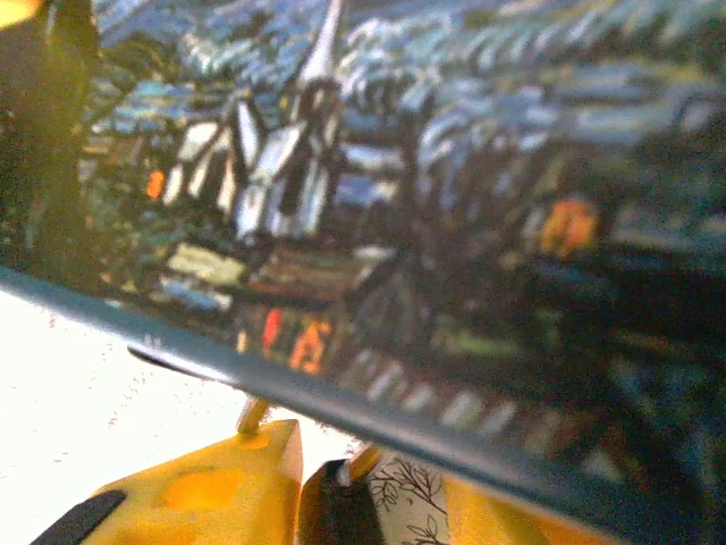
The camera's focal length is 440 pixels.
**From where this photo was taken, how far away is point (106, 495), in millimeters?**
Approximately 64 millimeters.

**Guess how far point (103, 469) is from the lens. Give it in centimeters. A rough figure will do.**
Approximately 14 centimeters.

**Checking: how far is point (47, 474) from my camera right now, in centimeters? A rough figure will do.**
Approximately 15 centimeters.

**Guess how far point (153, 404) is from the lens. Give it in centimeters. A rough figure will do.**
Approximately 14 centimeters.

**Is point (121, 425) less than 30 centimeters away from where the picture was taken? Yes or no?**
Yes.

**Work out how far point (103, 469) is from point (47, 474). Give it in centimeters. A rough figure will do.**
Approximately 3 centimeters.

